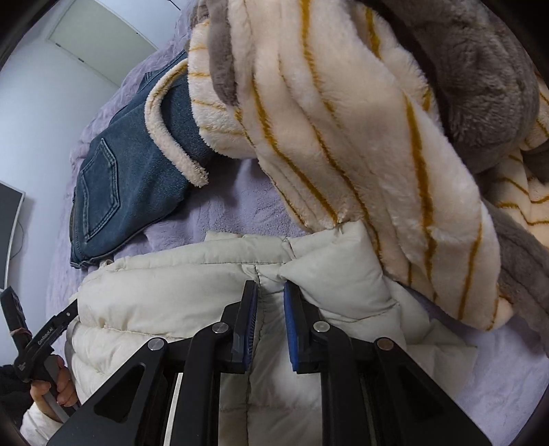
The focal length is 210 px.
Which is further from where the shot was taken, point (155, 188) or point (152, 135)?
point (155, 188)

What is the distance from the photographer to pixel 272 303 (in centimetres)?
11.2

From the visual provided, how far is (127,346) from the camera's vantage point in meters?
0.108

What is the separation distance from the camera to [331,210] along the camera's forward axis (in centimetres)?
8.4

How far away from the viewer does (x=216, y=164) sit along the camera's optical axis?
0.200 metres

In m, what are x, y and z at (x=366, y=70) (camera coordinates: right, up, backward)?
(0.021, 0.036, -0.032)

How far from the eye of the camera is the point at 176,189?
0.175m

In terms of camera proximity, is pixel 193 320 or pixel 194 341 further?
pixel 193 320

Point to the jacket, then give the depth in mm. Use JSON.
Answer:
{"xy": [172, 309], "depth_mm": 117}

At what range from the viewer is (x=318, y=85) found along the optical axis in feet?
0.134

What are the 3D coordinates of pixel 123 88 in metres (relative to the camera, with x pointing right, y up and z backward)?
(-0.537, 0.537, -0.494)

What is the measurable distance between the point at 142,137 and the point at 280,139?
19.1 cm

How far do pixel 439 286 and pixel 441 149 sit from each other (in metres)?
0.056

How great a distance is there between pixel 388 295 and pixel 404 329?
2.3cm

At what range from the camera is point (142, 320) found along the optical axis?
11.8 cm

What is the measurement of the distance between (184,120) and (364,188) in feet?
0.553

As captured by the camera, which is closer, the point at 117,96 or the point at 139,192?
the point at 139,192

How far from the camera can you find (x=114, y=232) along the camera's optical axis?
224 millimetres
